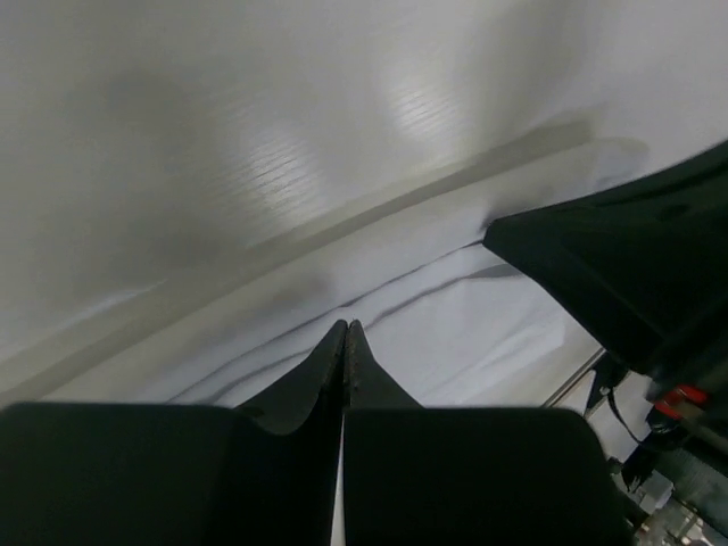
Find the distance between the spot at (x=299, y=366) and the camera. In cm, please. Format: JSON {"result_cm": 10.3}
What is the distance between the camera and the spot at (x=22, y=322), in cm? Format: JSON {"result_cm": 12.1}
how far apart the spot at (x=477, y=160) and the spot at (x=666, y=200)
In cm, please. Format: JSON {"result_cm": 8.3}
The spot at (x=222, y=49) and the spot at (x=477, y=160): which is further from the camera? Format: JSON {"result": "spot at (x=477, y=160)"}
What's the camera's distance to the spot at (x=270, y=137), in cm? Format: JSON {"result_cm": 13.9}
i need the depth for the spot at (x=287, y=24)
In cm, please. Format: JSON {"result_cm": 12.6}
